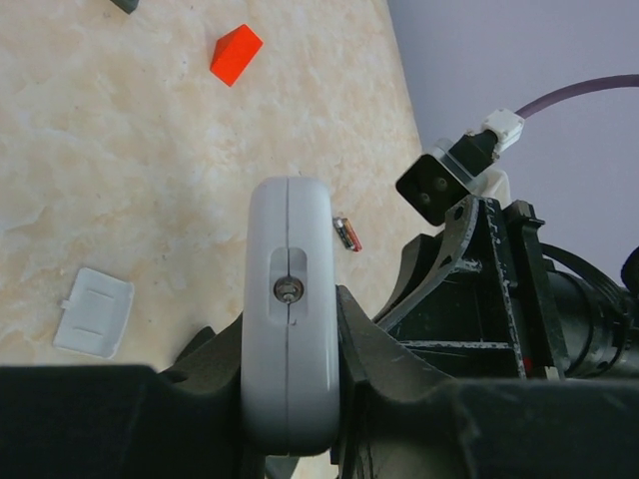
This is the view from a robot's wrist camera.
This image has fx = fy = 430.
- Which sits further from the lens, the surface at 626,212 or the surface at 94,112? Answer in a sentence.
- Seen from the camera, of the surface at 94,112 and the surface at 626,212 the further one is the surface at 626,212.
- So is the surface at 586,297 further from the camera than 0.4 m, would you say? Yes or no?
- no
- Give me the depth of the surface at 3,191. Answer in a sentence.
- The z-distance from the camera to the surface at 3,191 is 0.226 m.
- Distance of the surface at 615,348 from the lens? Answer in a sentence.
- In camera coordinates, the surface at 615,348 has a depth of 0.223 m.
